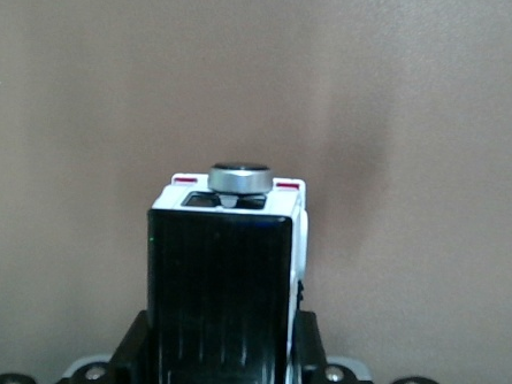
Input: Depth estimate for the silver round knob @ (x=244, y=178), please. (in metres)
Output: 0.135 m
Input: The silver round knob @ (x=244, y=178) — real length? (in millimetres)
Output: 20 mm
